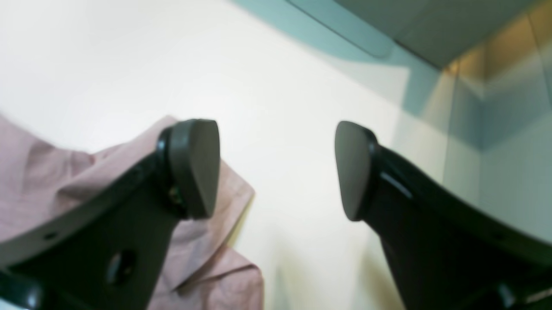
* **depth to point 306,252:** 9.2 inches
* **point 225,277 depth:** 8.0 inches
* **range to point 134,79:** 9.5 inches
